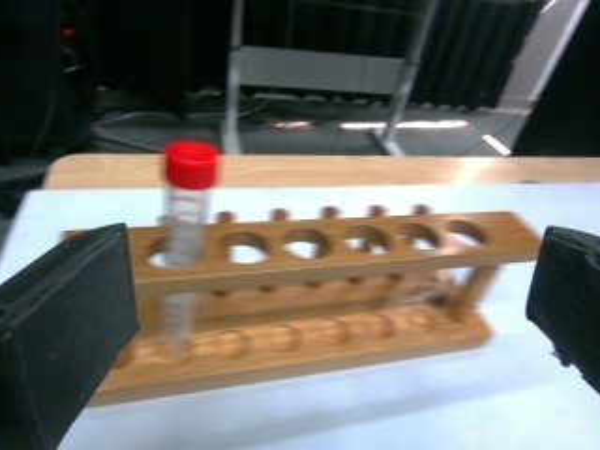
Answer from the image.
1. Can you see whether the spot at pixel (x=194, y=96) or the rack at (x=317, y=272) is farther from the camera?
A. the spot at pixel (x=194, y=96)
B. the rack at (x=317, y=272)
A
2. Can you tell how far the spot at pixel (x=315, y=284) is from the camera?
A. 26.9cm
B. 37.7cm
A
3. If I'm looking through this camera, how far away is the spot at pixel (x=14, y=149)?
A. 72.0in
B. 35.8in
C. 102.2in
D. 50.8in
D
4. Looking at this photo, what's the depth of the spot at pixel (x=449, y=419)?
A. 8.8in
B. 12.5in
A
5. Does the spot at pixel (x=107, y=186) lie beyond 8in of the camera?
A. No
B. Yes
B
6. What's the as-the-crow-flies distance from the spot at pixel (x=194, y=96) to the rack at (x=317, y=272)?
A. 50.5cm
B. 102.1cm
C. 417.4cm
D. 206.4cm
D
